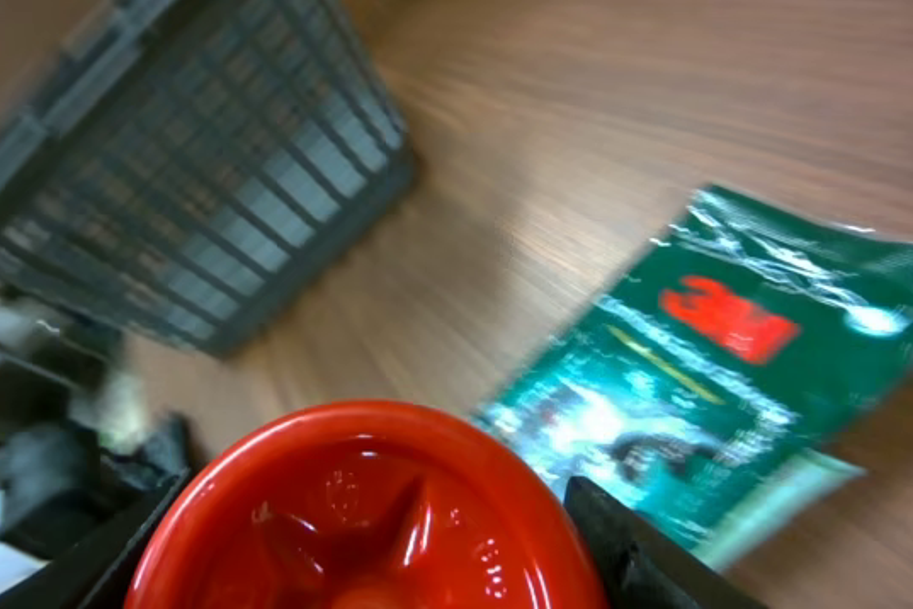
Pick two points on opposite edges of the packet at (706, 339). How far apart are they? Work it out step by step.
Real size ≈ 13.1 cm
Endpoints: (633, 266), (814, 446)
Size in the image = sqrt((814 - 633)^2 + (446 - 266)^2) = 255 px
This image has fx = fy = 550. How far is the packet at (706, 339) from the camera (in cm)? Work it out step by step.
Distance = focal length * real size / size in the image = 550 * 13.1 / 255 = 28.3 cm
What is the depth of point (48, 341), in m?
2.288
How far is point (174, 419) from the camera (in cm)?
57.0
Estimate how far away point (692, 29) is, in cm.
46.8
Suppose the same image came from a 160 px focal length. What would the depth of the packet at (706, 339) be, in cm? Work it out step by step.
Distance = focal length * real size / size in the image = 160 * 13.1 / 255 = 8.2 cm
